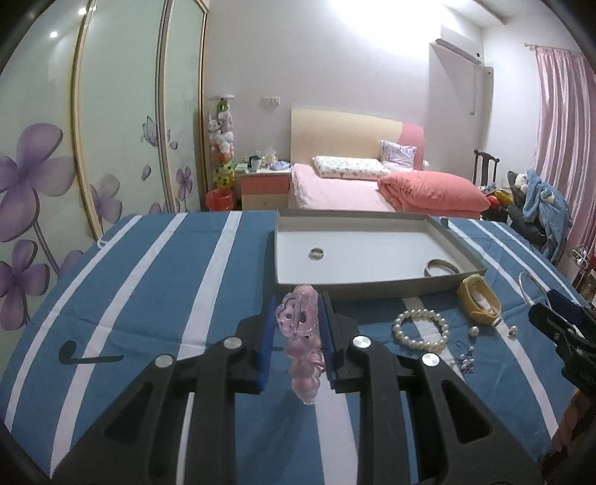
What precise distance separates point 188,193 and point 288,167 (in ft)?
3.022

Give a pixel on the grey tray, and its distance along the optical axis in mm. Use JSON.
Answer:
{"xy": [376, 289], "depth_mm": 255}

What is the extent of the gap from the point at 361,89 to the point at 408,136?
70.6 centimetres

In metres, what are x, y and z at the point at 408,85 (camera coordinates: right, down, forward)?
(1.214, -1.714, 1.842)

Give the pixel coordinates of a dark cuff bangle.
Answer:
[441, 268]

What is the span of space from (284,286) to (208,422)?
0.201 m

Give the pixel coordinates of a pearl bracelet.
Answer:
[420, 330]

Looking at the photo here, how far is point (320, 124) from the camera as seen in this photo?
198.9 centimetres

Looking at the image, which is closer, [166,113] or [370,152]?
[166,113]

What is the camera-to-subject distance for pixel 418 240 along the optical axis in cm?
40.7

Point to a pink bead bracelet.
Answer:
(303, 343)

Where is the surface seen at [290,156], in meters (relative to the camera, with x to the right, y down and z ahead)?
(-0.070, -0.842, 2.127)

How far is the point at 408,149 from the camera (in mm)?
2071

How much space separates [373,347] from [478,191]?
1.647 meters

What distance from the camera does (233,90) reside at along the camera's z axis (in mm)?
1781

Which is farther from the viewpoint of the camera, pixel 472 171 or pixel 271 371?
pixel 472 171

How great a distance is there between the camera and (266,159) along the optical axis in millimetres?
2027

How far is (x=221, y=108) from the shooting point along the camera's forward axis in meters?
1.719

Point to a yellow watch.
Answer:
(479, 302)

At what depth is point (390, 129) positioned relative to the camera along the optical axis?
203.4 centimetres

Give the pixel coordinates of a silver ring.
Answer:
(317, 254)

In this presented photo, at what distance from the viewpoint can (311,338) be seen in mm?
113

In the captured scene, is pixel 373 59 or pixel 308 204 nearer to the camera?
pixel 308 204
